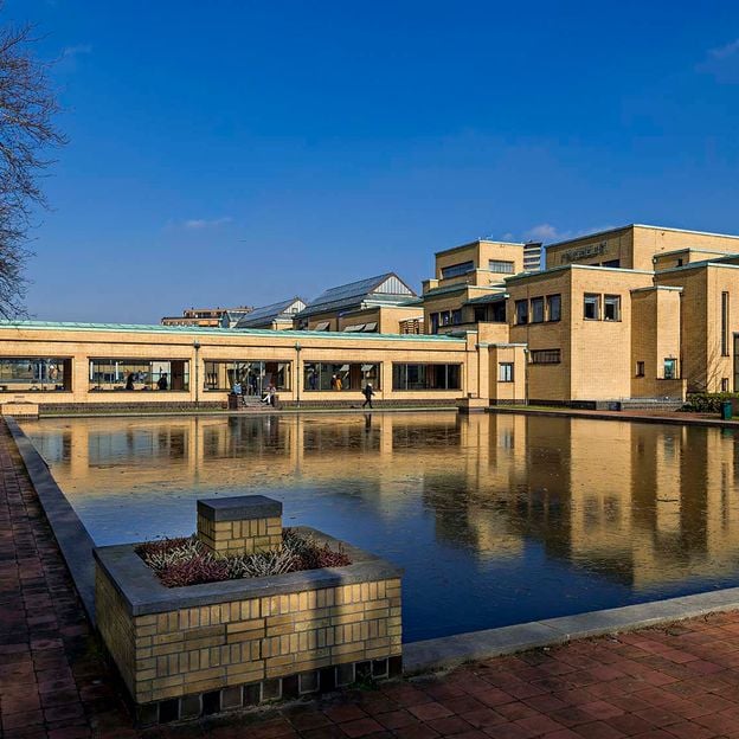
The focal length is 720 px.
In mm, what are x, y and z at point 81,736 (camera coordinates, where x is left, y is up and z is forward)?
(1640, -2085, 4113)

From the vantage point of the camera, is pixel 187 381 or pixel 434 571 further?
pixel 187 381

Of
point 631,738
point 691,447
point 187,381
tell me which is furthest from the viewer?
point 187,381

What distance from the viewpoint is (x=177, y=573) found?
4.84 meters

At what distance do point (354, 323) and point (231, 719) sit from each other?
66898 millimetres

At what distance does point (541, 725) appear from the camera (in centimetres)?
433

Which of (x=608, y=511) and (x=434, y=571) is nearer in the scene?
(x=434, y=571)

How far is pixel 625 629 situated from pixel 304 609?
9.48 ft

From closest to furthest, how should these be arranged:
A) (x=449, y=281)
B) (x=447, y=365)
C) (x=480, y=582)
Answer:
1. (x=480, y=582)
2. (x=447, y=365)
3. (x=449, y=281)

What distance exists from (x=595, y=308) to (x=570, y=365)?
4423 millimetres

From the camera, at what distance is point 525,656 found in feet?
17.7

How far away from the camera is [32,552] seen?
8383 mm

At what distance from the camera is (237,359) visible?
48.2m

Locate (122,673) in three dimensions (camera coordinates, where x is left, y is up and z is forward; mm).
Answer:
(1558, -1916, 4562)

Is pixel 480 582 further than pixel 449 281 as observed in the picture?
No

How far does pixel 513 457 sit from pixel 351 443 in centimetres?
656

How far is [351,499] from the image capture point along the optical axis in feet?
42.6

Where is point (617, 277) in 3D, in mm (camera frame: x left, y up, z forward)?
(-17034, 6301, 49656)

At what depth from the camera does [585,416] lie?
3931 cm

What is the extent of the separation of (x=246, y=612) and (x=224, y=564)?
0.62 metres

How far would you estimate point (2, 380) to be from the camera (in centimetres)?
6600

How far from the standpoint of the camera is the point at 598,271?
1932 inches

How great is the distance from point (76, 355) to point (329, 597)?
41943 mm
